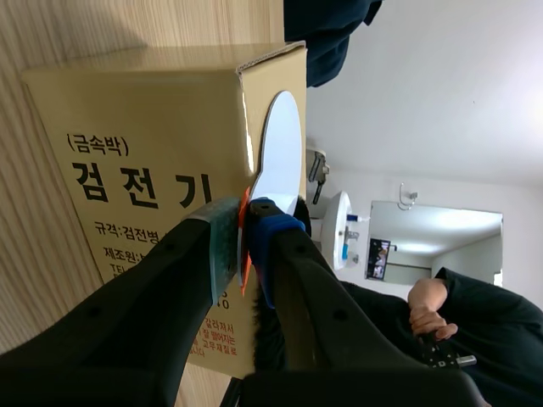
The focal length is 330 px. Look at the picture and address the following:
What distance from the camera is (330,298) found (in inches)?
2.79

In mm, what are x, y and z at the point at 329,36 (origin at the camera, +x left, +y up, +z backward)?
(-90, 281, -563)

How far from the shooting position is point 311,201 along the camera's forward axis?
2588 mm

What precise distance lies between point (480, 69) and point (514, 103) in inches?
11.84

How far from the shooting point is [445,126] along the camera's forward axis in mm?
1722

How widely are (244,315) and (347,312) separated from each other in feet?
0.355

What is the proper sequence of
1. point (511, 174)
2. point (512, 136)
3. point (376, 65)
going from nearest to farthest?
point (376, 65)
point (512, 136)
point (511, 174)

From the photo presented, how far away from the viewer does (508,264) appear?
6.951ft

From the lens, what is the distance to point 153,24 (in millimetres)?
220

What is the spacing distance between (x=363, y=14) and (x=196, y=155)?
54.4 centimetres

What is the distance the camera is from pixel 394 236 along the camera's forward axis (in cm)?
281.4

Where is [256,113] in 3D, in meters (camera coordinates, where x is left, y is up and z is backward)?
(0.008, 0.034, -0.128)

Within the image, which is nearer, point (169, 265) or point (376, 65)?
point (169, 265)

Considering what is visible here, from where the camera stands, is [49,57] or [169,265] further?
[49,57]

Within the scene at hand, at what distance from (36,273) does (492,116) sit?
6.125 feet

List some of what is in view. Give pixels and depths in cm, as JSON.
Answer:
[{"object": "white paddle", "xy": [279, 148], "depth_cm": 15.7}, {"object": "box", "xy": [137, 127], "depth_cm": 13.0}]

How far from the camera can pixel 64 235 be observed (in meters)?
0.175

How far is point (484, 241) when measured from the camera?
2376mm
